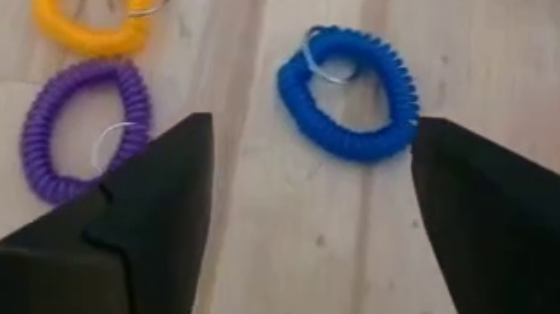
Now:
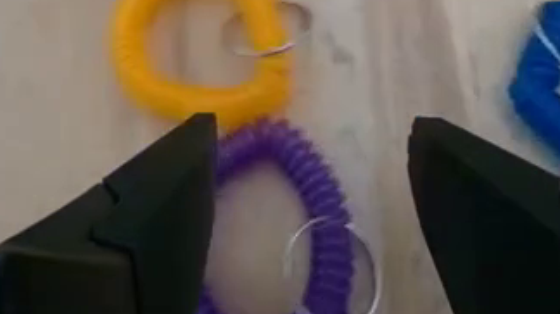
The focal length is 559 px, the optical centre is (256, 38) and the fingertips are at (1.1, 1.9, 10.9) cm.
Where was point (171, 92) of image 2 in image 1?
[66, 27]
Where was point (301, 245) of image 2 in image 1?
[113, 135]
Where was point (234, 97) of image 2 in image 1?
[104, 39]
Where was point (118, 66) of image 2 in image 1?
[34, 3]
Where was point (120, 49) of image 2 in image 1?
out of view
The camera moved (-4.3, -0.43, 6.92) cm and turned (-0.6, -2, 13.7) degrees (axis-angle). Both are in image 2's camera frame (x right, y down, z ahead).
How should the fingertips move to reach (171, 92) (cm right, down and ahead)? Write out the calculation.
Match in image 1: (66, 27)
Lens distortion: small
With the camera's turn undone = (66, 27) rotated by (0.6, 2, -13.7) degrees = (89, 64)
Parallax in x = 89 - 171 = -82 px
Pixels from centre = 89 - 256 = -167 px
Depth = (focal length · move right - pixels from centre · move ahead) / parallax = (559 · (-4.3) - (-167) · 6.92) / (-82) = (-2403.7 - (-1155.64)) / (-82) = -1248.06 / (-82) = 15.2 cm
Right of the camera = (x - centre x) · depth / focal length = (171 - 256) · 15.2 / 559 = -2.3 cm
Down from the camera = (y - centre y) · depth / focal length = (92 - 38) · 15.2 / 559 = 1.5 cm
Offset = (right, down, depth) - fingertips = (-2.3, 1.5, 15.2) - (1.1, 1.9, 10.9) = (-3.4, -0.4, 4.3) cm
Is that point where the fingertips would close? no
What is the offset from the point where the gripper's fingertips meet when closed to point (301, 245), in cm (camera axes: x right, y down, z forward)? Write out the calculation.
Match in image 1: (113, 135)
Lens distortion: small
With the camera's turn undone = (113, 135) rotated by (0.6, 2, -13.7) degrees = (160, 157)
Parallax in x = 160 - 301 = -141 px
Pixels from centre = 160 - 256 = -96 px
Depth = (focal length · move right - pixels from centre · move ahead) / parallax = (559 · (-4.3) - (-96) · 6.92) / (-141) = (-2403.7 - (-664.32)) / (-141) = -1739.38 / (-141) = 12.3 cm
Right of the camera = (x - centre x) · depth / focal length = (301 - 256) · 12.3 / 559 = 1.0 cm
Down from the camera = (y - centre y) · depth / focal length = (245 - 38) · 12.3 / 559 = 4.6 cm
Offset = (right, down, depth) - fingertips = (1.0, 4.6, 12.3) - (1.1, 1.9, 10.9) = (-0.1, 2.7, 1.4) cm
Is that point where the fingertips would close? no
